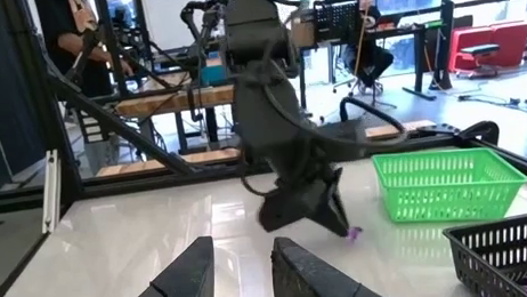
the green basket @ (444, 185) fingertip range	41.3 centimetres.
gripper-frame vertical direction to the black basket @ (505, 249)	Down.
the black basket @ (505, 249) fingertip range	36.8 centimetres.
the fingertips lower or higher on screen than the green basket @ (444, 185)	Lower.
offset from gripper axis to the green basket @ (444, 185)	Right by 25.6 centimetres, down by 8.6 centimetres.
